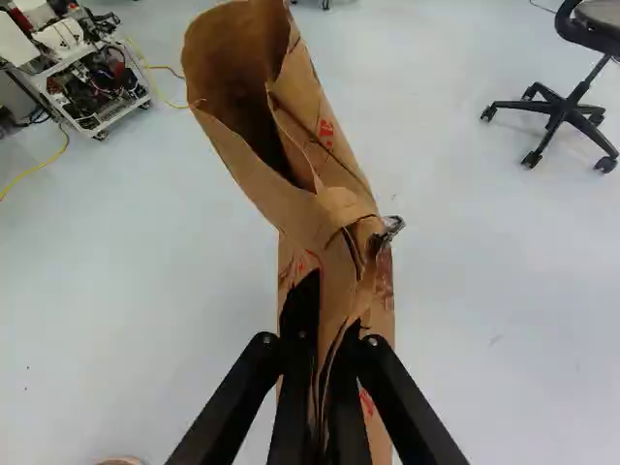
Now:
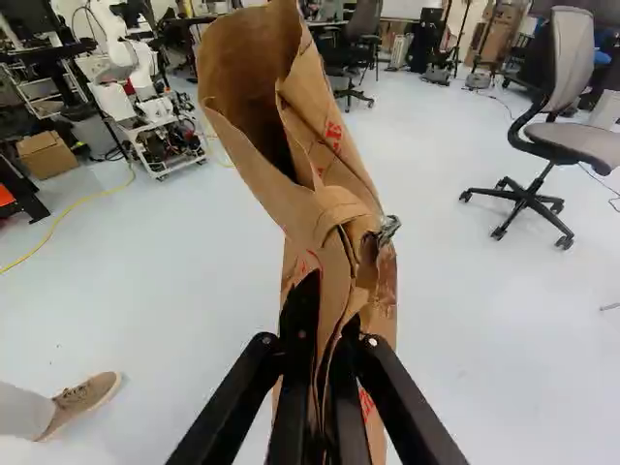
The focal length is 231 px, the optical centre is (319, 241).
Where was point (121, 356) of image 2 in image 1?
[101, 372]
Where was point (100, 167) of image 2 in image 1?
[26, 133]
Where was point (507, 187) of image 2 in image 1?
[537, 96]
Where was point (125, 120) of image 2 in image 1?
[29, 64]
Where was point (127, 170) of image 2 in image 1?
[58, 132]
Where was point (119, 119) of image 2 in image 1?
[21, 64]
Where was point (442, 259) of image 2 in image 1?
[464, 201]
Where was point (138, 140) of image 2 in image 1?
[53, 90]
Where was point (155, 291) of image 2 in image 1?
[123, 287]
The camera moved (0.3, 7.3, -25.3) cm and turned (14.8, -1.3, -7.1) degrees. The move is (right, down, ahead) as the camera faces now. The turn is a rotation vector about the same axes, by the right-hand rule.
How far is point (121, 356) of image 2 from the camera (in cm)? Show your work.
Same point in image 1: (101, 372)
Lens distortion: too large to triangulate
Estimated depth ≈ 91.5 cm
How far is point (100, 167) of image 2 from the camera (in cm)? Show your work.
Same point in image 1: (26, 133)
Lens distortion: too large to triangulate
Estimated depth ≈ 196.1 cm
